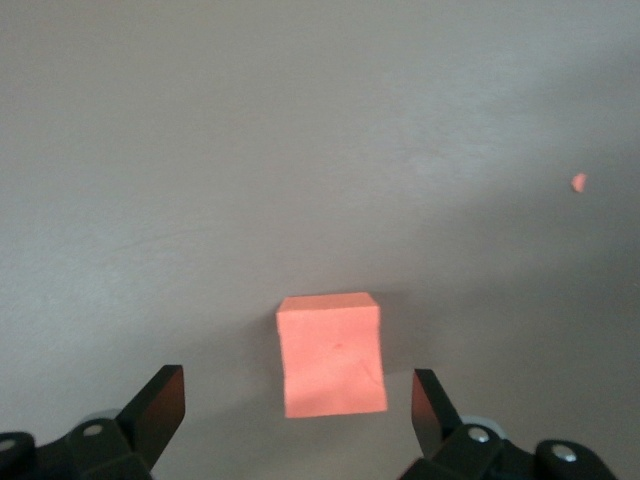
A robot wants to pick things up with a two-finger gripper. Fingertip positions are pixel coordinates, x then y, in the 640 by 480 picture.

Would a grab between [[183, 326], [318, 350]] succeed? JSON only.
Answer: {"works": false, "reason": "finger_hits_object"}

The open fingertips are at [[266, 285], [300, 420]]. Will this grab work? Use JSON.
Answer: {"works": true}

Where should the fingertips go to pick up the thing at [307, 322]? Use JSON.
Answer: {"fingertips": [[270, 351], [392, 343]]}

